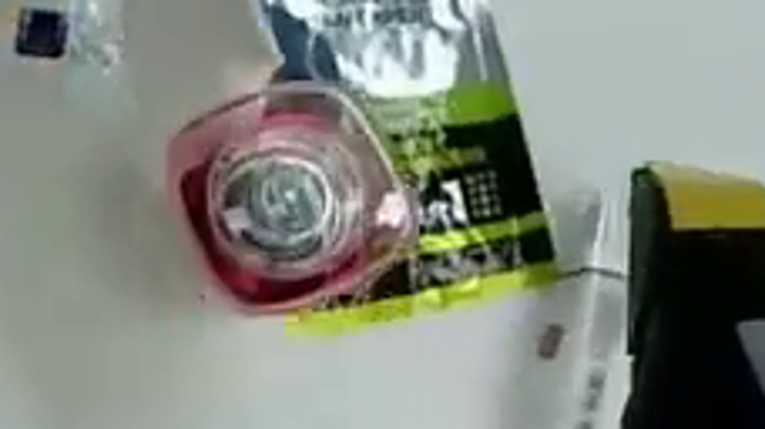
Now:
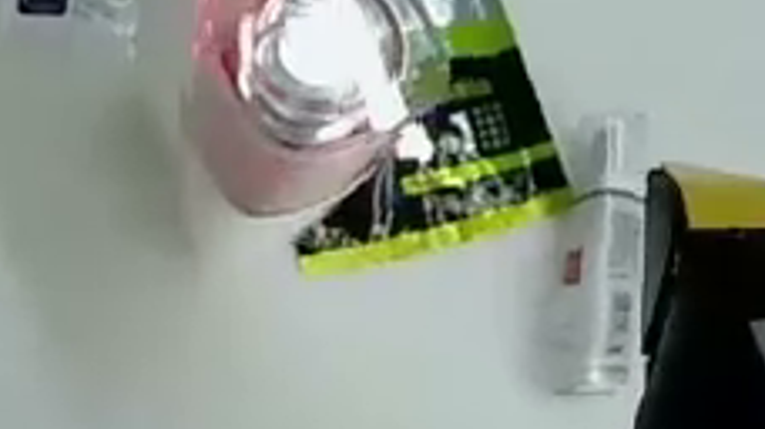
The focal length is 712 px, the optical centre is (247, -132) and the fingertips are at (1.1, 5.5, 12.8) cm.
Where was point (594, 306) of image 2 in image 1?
[570, 383]
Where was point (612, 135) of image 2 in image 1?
[603, 211]
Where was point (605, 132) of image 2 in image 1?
[597, 206]
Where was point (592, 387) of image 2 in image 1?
out of view
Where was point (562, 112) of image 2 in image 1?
[555, 183]
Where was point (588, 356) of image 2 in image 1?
out of view
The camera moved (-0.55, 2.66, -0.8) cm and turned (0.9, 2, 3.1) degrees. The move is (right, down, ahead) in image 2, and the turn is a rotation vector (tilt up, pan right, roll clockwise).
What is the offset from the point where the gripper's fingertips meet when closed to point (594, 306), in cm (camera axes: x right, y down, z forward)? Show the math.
Match in image 1: (570, 383)
Lens distortion: too large to triangulate
Estimated depth ≈ 20.4 cm
Right of the camera ≈ 12.9 cm
Down from the camera ≈ 16.3 cm
From the fingertips = (right, down, depth) - fingertips = (12.9, 16.3, 20.4) - (1.1, 5.5, 12.8) = (11.8, 10.8, 7.6) cm
Between the fingers? no
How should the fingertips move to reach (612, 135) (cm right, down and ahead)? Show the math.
Match in image 1: (603, 211)
Lens distortion: too large to triangulate
Estimated depth ≈ 25.2 cm
Right of the camera ≈ 15.1 cm
Down from the camera ≈ 11.1 cm
From the fingertips = (right, down, depth) - fingertips = (15.1, 11.1, 25.2) - (1.1, 5.5, 12.8) = (14.0, 5.6, 12.4) cm
Between the fingers? no
